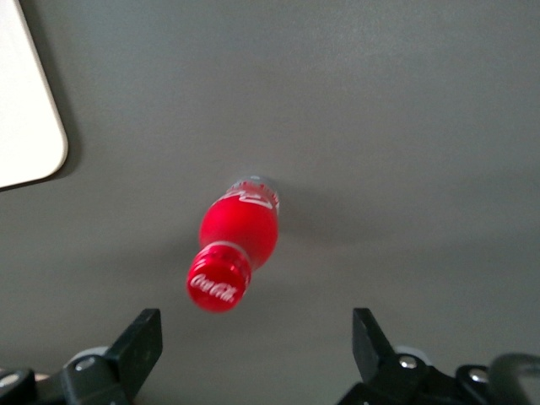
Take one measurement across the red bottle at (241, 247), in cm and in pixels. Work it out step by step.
Physical size ≈ 4.2 cm
Edges: (200, 227), (265, 259)
Size in the image = √((265 − 200)² + (259 − 227)²) = 72 px
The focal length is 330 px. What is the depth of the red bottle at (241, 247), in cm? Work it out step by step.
Depth = focal length × physical size / size in the image = 330 × 4.2 / 72 = 19.2 cm
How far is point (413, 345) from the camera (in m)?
0.353
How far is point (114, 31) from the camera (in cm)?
28.7
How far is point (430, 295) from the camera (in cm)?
34.1
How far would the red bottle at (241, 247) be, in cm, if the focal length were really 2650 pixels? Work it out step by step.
Depth = focal length × physical size / size in the image = 2650 × 4.2 / 72 = 154.6 cm
